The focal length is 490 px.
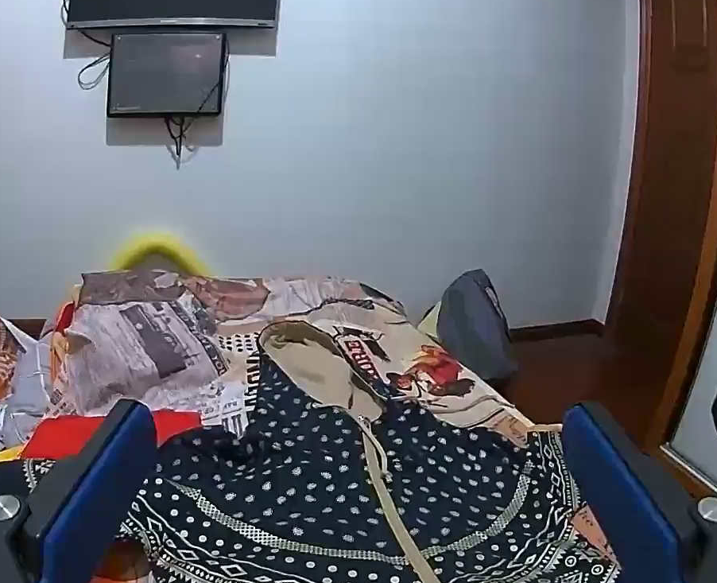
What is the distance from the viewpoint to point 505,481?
56.1 centimetres

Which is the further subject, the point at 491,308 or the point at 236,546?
the point at 491,308

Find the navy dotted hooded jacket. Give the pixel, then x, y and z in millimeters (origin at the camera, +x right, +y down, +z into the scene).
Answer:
[358,518], at (0, 240, 479)

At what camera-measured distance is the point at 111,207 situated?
1540 mm

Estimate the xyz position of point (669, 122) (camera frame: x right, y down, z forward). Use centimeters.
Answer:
(141.3, -74.4, 178.9)

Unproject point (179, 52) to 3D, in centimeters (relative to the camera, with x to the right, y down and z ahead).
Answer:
(-58.6, -76.8, 137.5)

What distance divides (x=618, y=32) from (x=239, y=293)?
2.173m

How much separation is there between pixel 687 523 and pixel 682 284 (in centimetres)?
219.0

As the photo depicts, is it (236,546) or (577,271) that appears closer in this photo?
(236,546)

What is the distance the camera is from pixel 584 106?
1.972 metres

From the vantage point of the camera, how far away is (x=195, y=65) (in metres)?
1.407

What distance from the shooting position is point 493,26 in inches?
67.91

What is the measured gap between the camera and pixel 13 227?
1439 mm

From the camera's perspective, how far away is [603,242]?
2252mm

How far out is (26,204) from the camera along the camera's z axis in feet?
4.700

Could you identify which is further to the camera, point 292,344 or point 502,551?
point 292,344

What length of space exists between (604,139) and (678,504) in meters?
2.407

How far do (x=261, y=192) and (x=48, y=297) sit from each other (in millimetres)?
906

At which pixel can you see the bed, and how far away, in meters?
(438,375), 0.899 meters
